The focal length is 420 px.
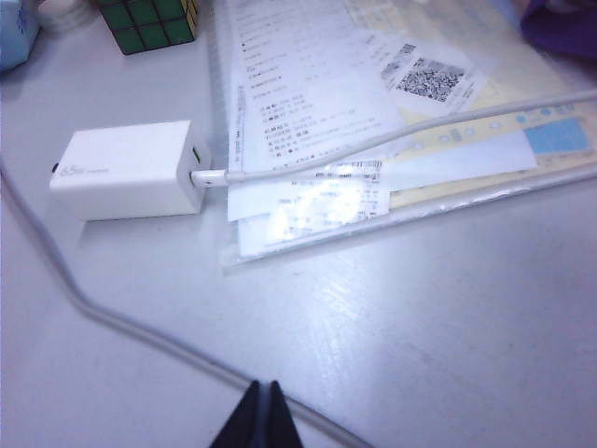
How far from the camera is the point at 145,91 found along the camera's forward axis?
0.959 ft

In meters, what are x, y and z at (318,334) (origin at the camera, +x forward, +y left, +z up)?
(0.174, -0.006, -0.046)

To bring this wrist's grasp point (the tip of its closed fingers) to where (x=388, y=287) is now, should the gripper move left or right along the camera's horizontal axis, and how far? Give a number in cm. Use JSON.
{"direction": "right", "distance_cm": 4.5}

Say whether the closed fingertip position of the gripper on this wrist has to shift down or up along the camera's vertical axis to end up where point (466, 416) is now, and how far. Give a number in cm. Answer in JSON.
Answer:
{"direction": "down", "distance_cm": 3.0}

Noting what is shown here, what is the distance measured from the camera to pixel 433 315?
0.560ft

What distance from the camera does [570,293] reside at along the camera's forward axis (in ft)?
0.547

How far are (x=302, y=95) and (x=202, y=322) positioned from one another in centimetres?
13.8

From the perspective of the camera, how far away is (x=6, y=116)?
30.4 cm

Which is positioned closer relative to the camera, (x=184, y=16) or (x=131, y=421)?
(x=131, y=421)

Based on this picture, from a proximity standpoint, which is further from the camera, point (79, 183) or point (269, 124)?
point (269, 124)

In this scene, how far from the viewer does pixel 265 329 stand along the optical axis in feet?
0.587

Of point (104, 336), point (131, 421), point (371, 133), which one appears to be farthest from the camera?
point (371, 133)

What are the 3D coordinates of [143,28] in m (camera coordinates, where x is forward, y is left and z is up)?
(0.314, 0.118, 0.143)

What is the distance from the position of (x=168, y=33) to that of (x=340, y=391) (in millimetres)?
281

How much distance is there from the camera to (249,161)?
226 millimetres

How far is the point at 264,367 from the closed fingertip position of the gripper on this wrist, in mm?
77

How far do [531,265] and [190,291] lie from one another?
5.82 inches

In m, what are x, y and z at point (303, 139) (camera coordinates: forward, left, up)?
(0.226, 0.000, 0.044)

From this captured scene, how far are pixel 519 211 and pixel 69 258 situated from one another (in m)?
0.220

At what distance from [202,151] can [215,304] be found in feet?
0.286

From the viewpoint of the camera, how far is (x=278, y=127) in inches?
9.25

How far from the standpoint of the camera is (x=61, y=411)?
173mm

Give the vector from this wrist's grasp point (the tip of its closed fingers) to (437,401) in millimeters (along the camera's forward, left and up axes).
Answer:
(57, -57, -27)

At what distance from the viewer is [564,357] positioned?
154 mm

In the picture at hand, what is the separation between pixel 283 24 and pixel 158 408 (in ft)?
0.809

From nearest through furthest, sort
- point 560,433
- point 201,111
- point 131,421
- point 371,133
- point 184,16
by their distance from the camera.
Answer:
1. point 560,433
2. point 131,421
3. point 371,133
4. point 201,111
5. point 184,16

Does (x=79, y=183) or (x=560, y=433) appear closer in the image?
(x=560, y=433)
